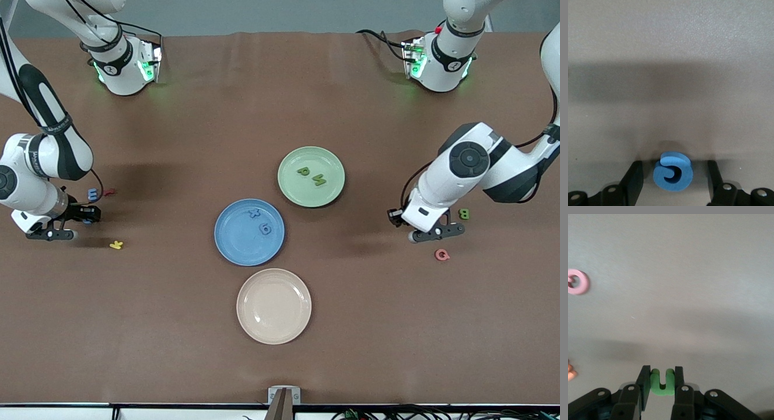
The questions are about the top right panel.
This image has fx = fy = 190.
Judging by the image, how wide do you think the blue letter at pixel 672,171 is?
A. 31 millimeters
B. 7 millimeters
C. 66 millimeters
D. 14 millimeters
-> A
